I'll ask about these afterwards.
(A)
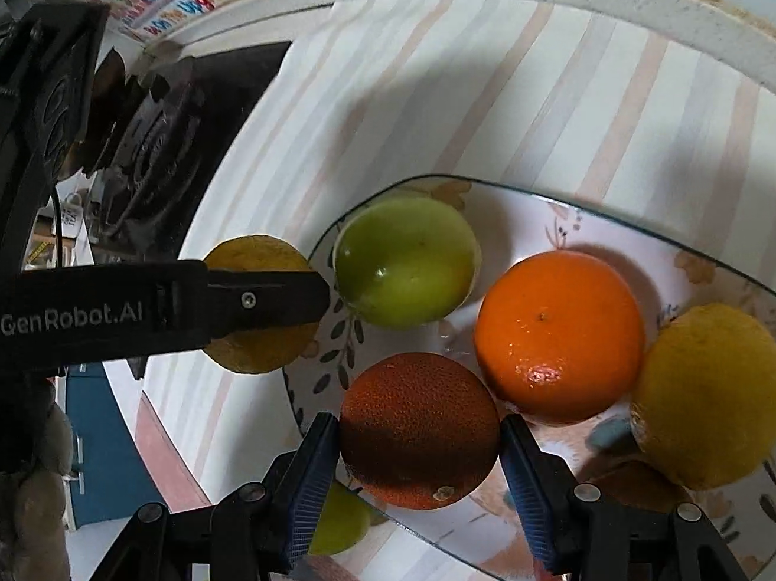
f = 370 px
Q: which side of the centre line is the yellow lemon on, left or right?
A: right
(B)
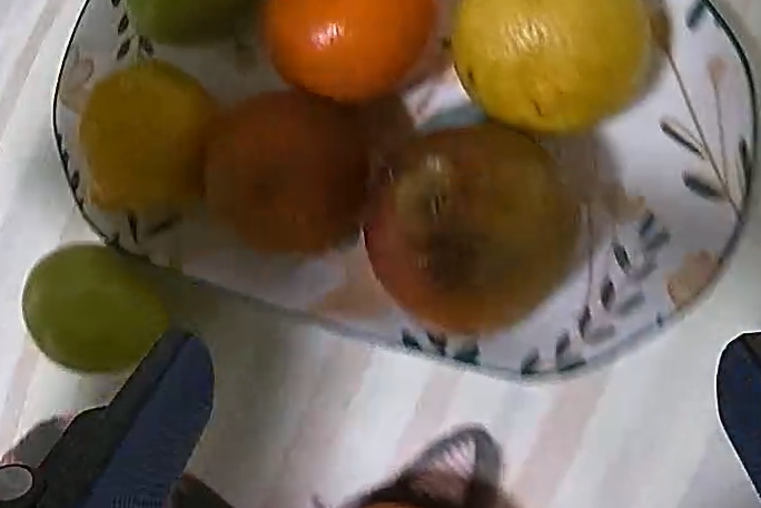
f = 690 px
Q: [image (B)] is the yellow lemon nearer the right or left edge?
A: right
